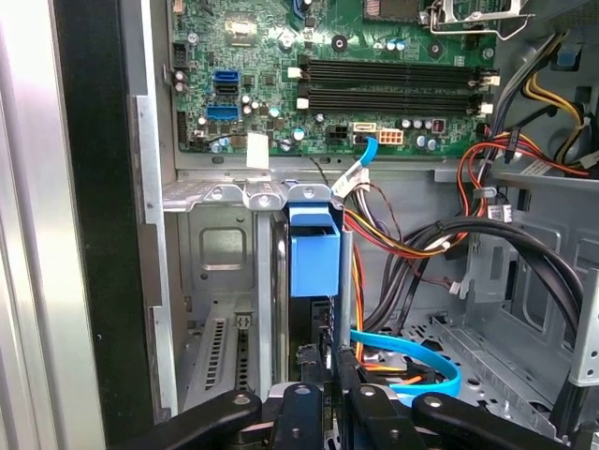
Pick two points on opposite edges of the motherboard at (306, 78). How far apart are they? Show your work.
Actual span ≈ 24.5 cm
Edges: (172, 78), (498, 78)
Span in pixels = 498 - 172 = 326 px
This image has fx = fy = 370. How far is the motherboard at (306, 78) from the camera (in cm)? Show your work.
Depth = focal length × actual span / span in pixels = 370 × 24.5 / 326 = 27.8 cm
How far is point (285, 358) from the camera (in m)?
0.173
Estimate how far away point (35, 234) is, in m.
0.297
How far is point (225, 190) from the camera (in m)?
0.148
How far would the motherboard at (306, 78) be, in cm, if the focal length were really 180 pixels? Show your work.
Depth = focal length × actual span / span in pixels = 180 × 24.5 / 326 = 13.5 cm
